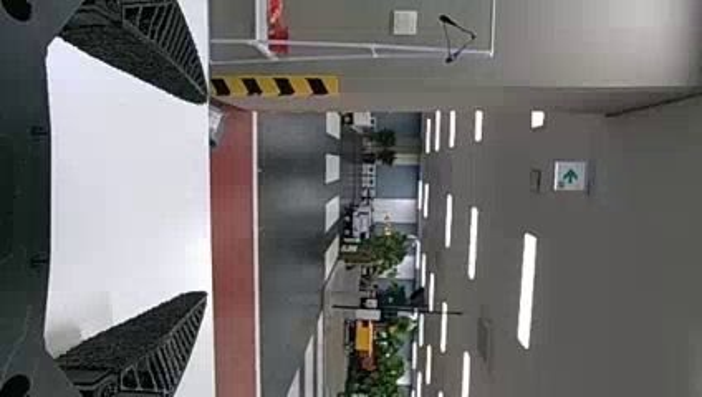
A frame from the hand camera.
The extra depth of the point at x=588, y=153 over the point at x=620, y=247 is 1.4 ft.
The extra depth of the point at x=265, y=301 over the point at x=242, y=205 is 2.0 ft.
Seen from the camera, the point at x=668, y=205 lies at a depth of 6.7 ft.
